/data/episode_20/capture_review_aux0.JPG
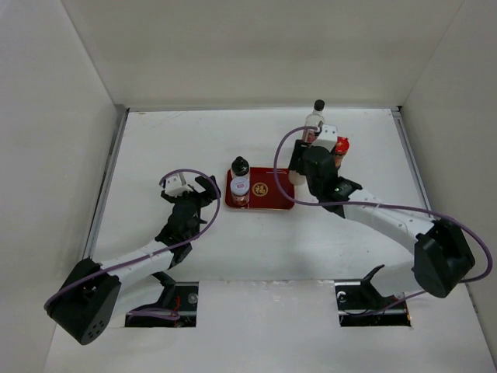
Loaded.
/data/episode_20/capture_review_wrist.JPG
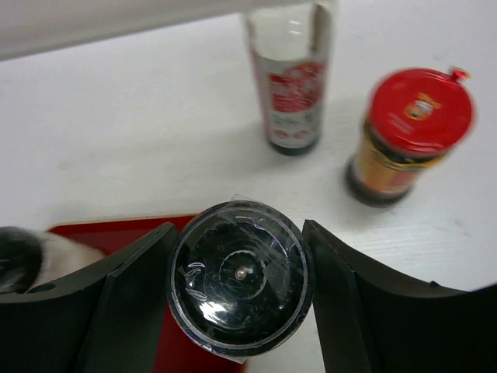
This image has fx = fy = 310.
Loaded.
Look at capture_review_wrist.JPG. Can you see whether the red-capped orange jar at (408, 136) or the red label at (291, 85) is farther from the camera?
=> red label
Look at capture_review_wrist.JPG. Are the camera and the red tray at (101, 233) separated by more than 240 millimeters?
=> yep
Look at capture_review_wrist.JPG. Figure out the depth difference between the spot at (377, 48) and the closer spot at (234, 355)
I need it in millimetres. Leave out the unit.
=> 273
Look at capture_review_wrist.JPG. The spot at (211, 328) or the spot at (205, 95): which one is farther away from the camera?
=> spot at (205, 95)
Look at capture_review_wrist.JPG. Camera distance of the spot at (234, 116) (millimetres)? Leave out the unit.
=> 383
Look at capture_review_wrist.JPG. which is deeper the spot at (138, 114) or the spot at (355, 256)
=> spot at (138, 114)
